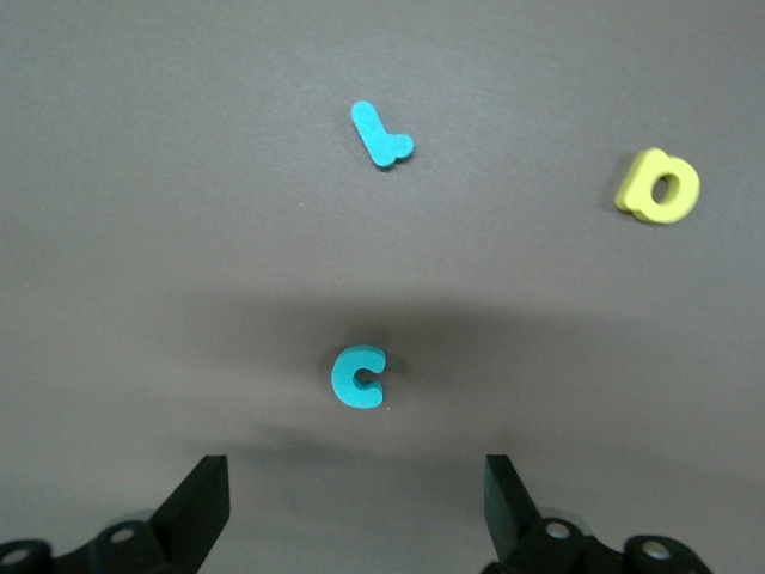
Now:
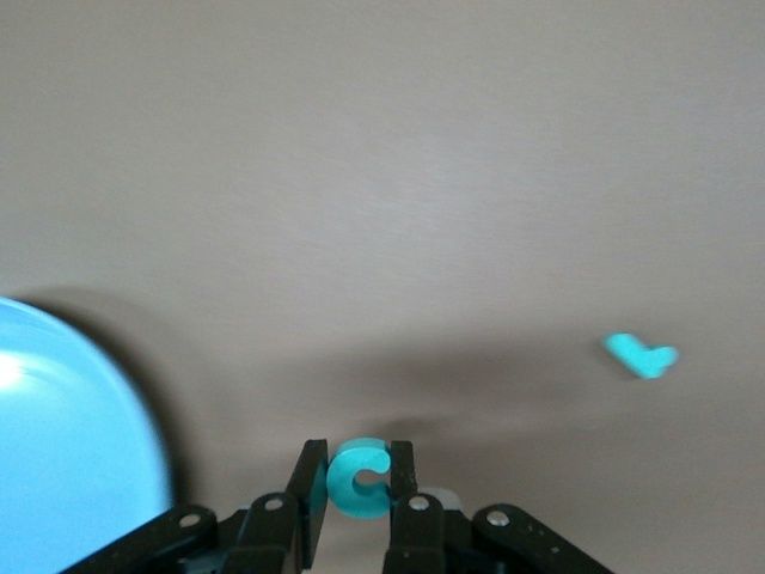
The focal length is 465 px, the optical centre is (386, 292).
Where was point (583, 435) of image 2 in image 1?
[290, 207]
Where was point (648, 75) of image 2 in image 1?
out of view
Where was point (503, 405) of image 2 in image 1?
[216, 142]
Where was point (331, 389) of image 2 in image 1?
[26, 47]
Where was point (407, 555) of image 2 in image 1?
on the gripper
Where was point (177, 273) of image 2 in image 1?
out of view
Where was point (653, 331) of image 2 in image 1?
[406, 120]
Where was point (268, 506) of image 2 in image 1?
on the gripper
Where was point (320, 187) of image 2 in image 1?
out of view
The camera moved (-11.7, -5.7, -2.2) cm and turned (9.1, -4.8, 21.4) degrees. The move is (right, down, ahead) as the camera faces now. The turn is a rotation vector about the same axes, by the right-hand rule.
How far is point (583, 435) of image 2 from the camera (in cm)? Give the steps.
Match in image 1: (290, 207)
Lens distortion: small
Corrected for the turn = (290, 207) rotated by (-9.1, 4.8, -21.4) degrees = (320, 313)
Shift in x = 320 − 583 = -263 px
Pixels from centre = 320 − 386 = -66 px
Depth = (focal length × move right − pixels from centre × move ahead) / shift = (465 × (-11.7) − (-66) × (-2.2)) / (-263) = (-5440.5 − 145.2) / (-263) = -5585.7 / (-263) = 21.2 cm
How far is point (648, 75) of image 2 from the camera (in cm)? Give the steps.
Match in image 1: out of view, so can't triangulate
Depth by eye ≈ 20.7 cm
